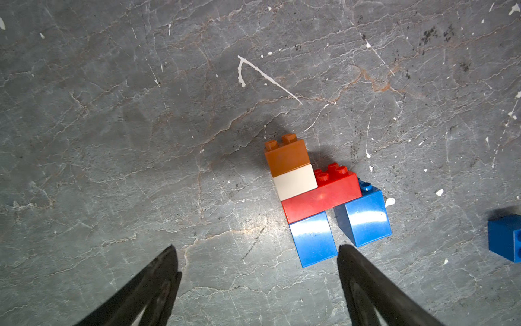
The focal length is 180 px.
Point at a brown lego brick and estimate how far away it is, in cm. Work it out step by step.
Pixel: (286, 154)
Endpoints: (267, 160), (305, 146)
Span in the image = √((305 − 267)² + (160 − 146)²) = 40 px
Actual span ≈ 3.1 cm
Distance from the camera = focal length × actual span ÷ span in the image = 180 × 3.1 ÷ 40 = 13.9 cm
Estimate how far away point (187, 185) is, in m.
0.17
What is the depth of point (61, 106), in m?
0.16
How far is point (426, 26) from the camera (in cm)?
16.2
